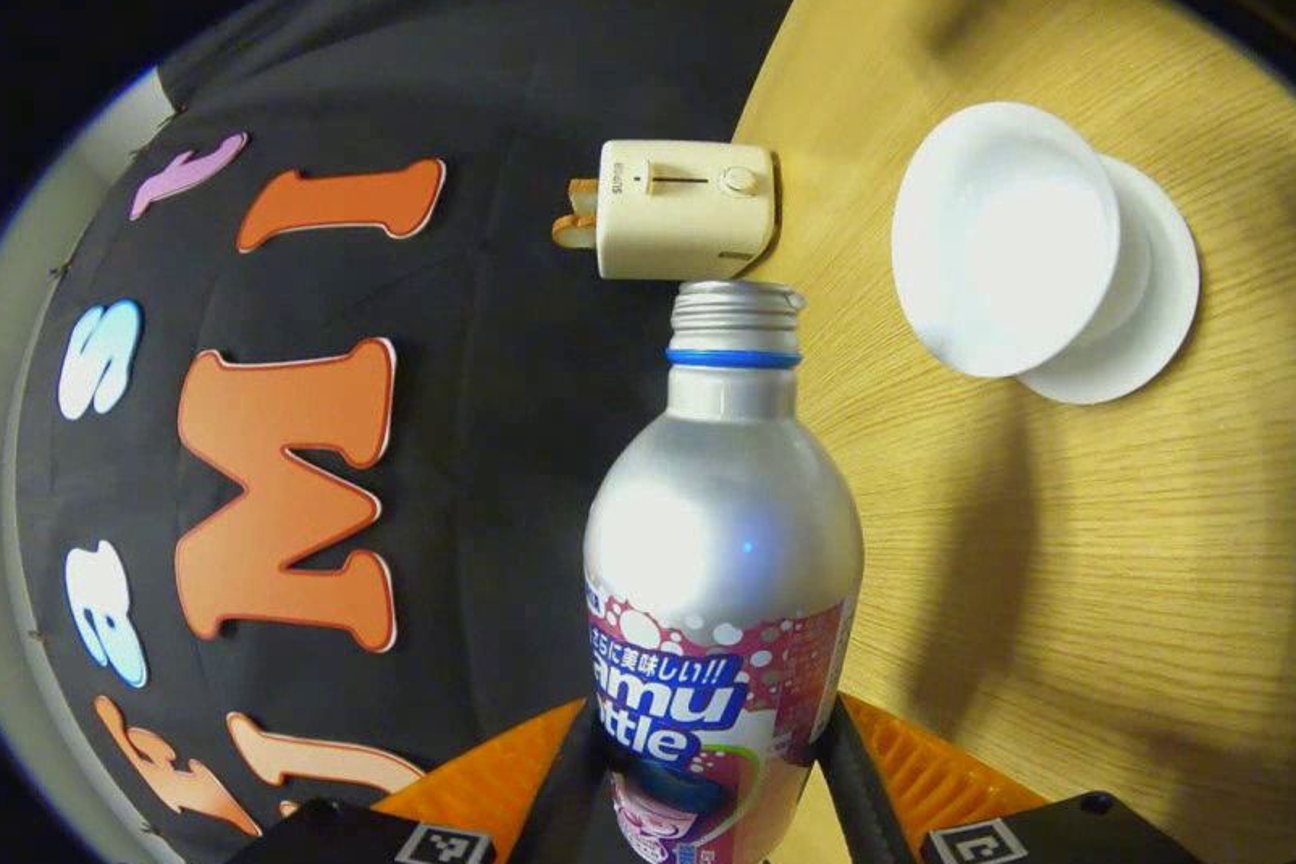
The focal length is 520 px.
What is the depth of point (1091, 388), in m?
0.113
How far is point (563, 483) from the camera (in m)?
0.528
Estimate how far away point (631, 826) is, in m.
0.121
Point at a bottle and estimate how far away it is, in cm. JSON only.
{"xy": [724, 533], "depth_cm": 8.8}
